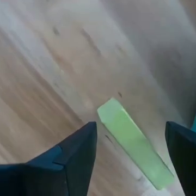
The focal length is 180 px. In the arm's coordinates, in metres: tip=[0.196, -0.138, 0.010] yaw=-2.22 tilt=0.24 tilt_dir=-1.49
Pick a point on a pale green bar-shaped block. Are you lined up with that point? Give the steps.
Pale green bar-shaped block: at (133, 144)
Where the gripper would land: (133, 128)
Offset right in the picture ≈ -0.002 m
Offset up in the picture ≈ -0.008 m
Picture right, in the arm's axes = (cos(yaw), sin(yaw)) = (cos(-2.22), sin(-2.22)) = (-0.605, -0.797)
Picture up, in the arm's axes = (-sin(yaw), cos(yaw)) = (0.797, -0.605)
Move = offset right × picture right + offset up × picture up = -0.002 × (-0.605, -0.797) + (-0.008) × (0.797, -0.605) = (-0.005, 0.006) m
New position = tip + move = (0.196, -0.138) + (-0.005, 0.006) = (0.191, -0.132) m
Distance to move = √((-0.005)² + 0.006²) = 0.008 m
Lined up (within 0.02 m)? 0.008 < 0.02, so yes
